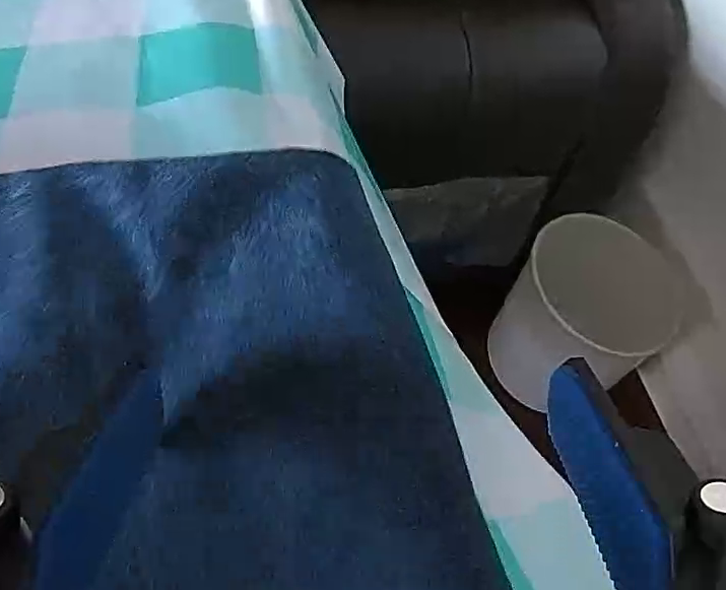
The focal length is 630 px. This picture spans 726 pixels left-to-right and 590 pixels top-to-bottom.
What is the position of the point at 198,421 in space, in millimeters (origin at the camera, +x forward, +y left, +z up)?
(115, 31, -25)

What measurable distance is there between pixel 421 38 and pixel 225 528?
1.877 feet

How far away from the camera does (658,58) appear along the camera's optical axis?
2.238 ft

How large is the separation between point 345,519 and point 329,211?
0.066 metres

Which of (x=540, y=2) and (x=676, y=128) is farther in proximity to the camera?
(x=676, y=128)

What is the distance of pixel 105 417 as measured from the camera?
91mm

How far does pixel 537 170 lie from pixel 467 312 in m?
0.264

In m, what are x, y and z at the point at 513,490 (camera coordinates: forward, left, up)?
(0.255, -0.063, -0.085)

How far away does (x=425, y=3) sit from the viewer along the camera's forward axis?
593 millimetres

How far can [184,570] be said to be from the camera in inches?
4.02

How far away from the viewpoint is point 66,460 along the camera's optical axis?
0.264 feet

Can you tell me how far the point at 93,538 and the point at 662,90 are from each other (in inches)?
32.11

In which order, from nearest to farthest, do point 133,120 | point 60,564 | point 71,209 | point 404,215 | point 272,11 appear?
point 60,564, point 71,209, point 133,120, point 272,11, point 404,215

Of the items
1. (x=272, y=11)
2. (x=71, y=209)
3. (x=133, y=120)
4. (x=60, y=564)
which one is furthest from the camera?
(x=272, y=11)

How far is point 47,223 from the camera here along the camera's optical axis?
130mm

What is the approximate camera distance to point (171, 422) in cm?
11.5

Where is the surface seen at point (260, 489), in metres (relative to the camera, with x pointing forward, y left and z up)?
(0.110, 0.018, -0.036)

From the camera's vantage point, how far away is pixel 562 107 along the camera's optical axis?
673 mm

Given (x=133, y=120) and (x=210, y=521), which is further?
(x=133, y=120)

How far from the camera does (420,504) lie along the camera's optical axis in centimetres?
11.0

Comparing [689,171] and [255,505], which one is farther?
[689,171]

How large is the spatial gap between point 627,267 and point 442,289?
0.880 ft

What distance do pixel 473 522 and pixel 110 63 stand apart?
9.44 inches
